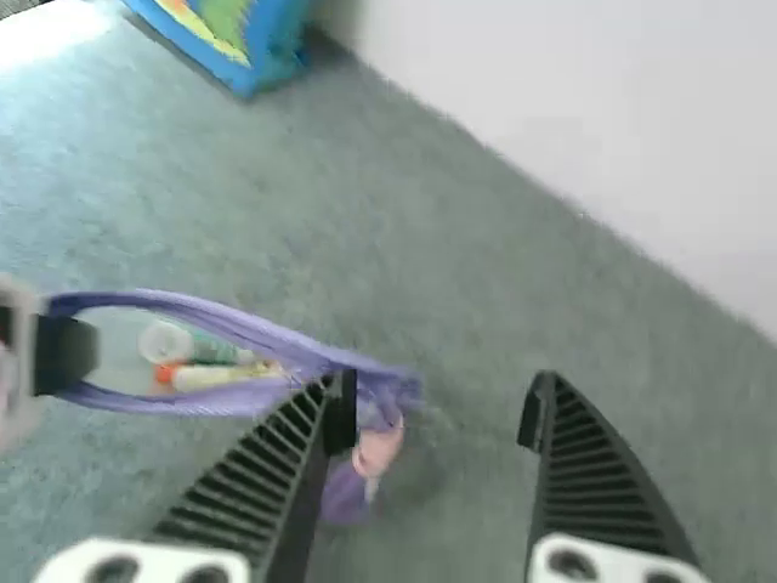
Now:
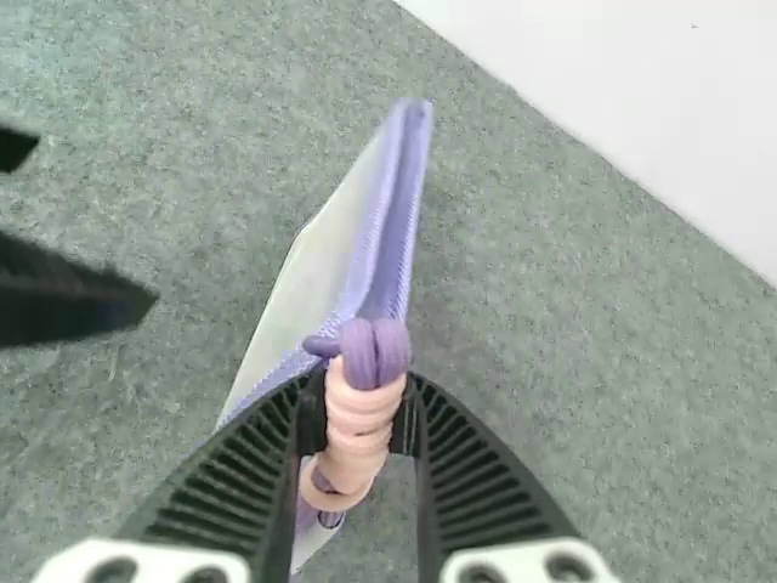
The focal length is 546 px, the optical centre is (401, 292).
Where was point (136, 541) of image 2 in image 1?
on the gripper
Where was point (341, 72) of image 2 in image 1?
[564, 312]
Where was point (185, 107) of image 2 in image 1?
[422, 351]
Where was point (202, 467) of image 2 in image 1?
on the gripper
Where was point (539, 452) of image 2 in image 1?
out of view
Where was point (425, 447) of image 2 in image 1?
on the gripper
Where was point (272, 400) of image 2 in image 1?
on the gripper
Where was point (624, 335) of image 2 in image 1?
out of view
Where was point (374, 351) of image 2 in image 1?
moved
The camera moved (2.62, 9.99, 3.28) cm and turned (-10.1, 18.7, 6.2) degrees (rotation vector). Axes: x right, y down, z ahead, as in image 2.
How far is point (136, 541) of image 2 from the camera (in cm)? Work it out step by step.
Same point in image 1: it moves with the camera, so can't triangulate
Estimated depth: about 7.5 cm
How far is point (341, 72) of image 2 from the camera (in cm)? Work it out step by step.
Same point in image 1: (564, 312)
Lens distortion: small
Corrected for the turn = (564, 312) rotated by (10.1, -18.7, -6.2) degrees = (378, 208)
Parallax in y = 208 - 72 = 136 px
Pixels from centre = 208 - 292 = -84 px
Depth = (focal length * move down - pixels from centre * move ahead) / parallax = (546 * 9.99 - (-84) * 3.28) / 136 = (5454.54 - (-275.52)) / 136 = 5730.06 / 136 = 42.1 cm
